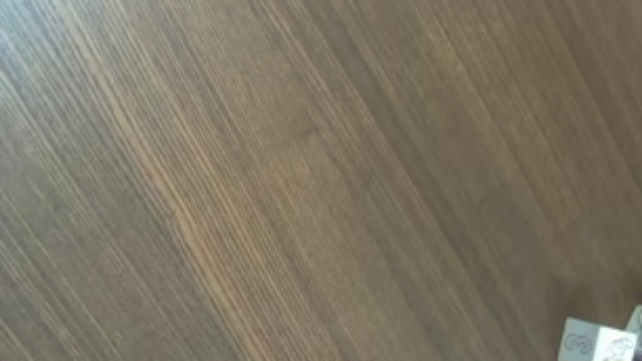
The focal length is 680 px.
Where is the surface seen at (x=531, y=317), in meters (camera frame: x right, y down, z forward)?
(0.131, 0.087, 0.445)

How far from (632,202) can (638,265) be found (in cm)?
4.3

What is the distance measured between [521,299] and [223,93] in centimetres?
22.8

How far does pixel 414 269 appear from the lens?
41.1 centimetres

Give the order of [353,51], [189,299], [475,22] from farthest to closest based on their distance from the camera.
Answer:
[475,22] > [353,51] > [189,299]

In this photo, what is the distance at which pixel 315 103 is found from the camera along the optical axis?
1.271 ft

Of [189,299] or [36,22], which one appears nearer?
[36,22]

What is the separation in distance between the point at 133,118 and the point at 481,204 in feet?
0.712

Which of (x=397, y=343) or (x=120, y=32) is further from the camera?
(x=397, y=343)

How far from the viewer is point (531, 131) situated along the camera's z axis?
446 mm

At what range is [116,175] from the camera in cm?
34.2

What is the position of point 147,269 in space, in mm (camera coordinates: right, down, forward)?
(-91, 47, 347)

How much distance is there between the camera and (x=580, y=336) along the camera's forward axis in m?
0.441

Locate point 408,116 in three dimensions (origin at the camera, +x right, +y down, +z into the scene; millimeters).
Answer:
(50, -37, 411)

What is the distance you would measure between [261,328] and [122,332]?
0.076 meters

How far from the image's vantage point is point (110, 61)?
341 millimetres

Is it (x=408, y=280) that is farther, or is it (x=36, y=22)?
(x=408, y=280)

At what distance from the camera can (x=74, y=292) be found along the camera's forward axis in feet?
1.089

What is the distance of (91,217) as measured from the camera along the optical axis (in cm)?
33.6

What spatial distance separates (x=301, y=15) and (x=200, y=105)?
0.256ft

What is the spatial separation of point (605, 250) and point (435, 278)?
0.130 m

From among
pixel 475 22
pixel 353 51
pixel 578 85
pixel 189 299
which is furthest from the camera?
pixel 578 85

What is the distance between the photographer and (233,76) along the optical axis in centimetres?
36.8
